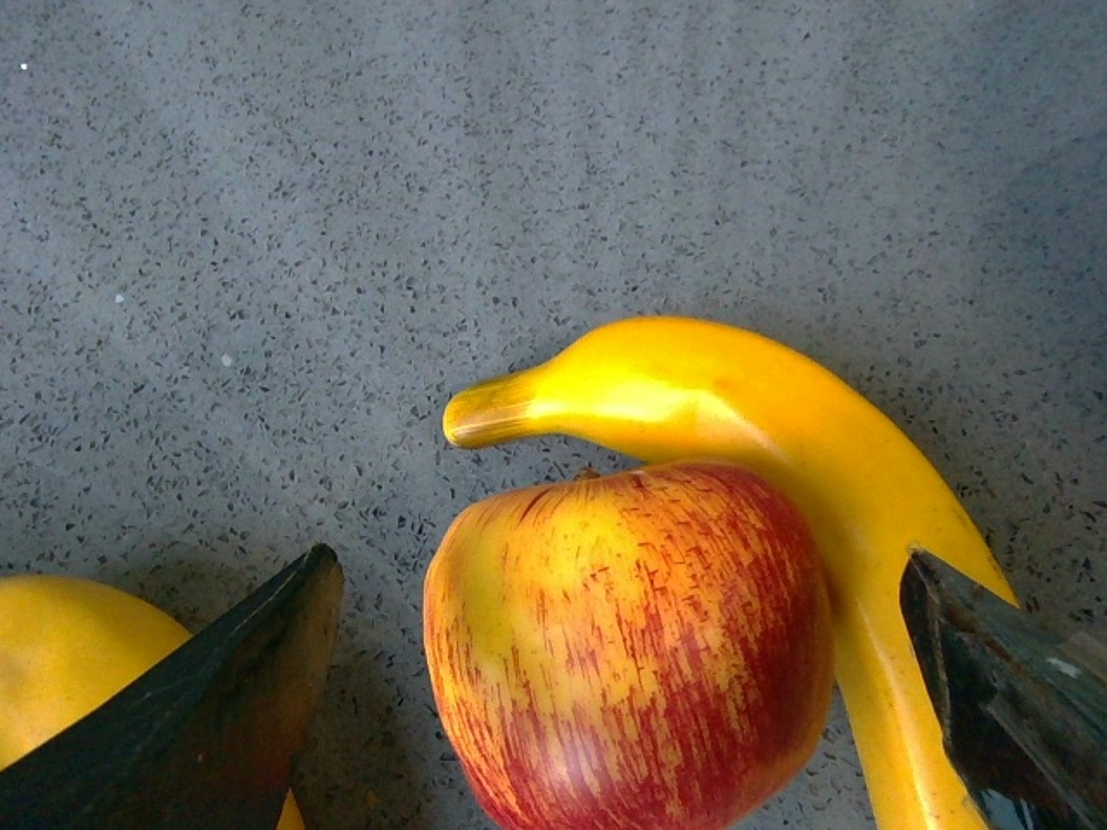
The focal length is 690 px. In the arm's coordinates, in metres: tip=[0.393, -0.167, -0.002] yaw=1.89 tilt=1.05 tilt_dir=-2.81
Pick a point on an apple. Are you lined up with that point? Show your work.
Apple: pixel (628, 623)
Going straight down, the gripper lands at: (613, 570)
Gap right in the picture ≈ 0.003 m
Gap up in the picture ≈ -0.008 m
Picture right, in the arm's axes = (cos(yaw), sin(yaw)) = (cos(1.89), sin(1.89)) = (-0.314, 0.949)
Picture up, in the arm's axes = (-sin(yaw), cos(yaw)) = (-0.949, -0.314)
Move = gap right × picture right + gap up × picture up = 0.003 × (-0.314, 0.949) + (-0.008) × (-0.949, -0.314) = (0.007, 0.005) m
Target = tip + move = (0.393, -0.167) + (0.007, 0.005) = (0.400, -0.162) m
Length of the move = √(0.007² + 0.005²) = 0.009 m
Lined up (within 0.02 m)? 0.009 < 0.02, so yes
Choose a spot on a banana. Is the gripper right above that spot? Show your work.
Banana: pixel (647, 388)
Going straight down, the gripper lands at: (613, 570)
Gap right in the picture ≈ 0.013 m
Gap up in the picture ≈ 0.056 m
Picture right, in the arm's axes = (cos(yaw), sin(yaw)) = (cos(1.89), sin(1.89)) = (-0.314, 0.949)
Picture up, in the arm's axes = (-sin(yaw), cos(yaw)) = (-0.949, -0.314)
Move = gap right × picture right + gap up × picture up = 0.013 × (-0.314, 0.949) + 0.056 × (-0.949, -0.314) = (-0.057, -0.005) m
Target = tip + move = (0.393, -0.167) + (-0.057, -0.005) = (0.336, -0.172) m
Length of the move = √((-0.057)² + (-0.005)²) = 0.057 m
Lined up (within 0.02 m)? 0.057 ≥ 0.02, so no
